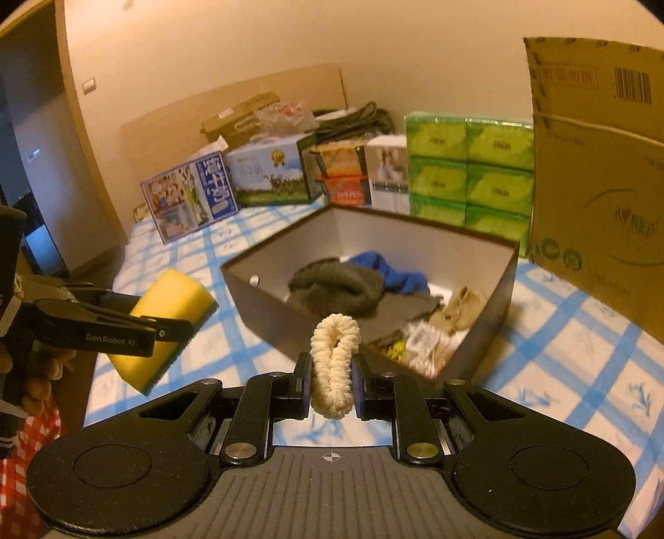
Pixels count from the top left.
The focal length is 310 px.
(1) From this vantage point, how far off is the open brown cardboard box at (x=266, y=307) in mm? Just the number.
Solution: 371
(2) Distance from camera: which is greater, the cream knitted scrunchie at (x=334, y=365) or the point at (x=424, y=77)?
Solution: point at (x=424, y=77)
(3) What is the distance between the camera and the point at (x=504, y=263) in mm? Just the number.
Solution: 368
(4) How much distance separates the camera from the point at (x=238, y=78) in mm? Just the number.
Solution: 1399
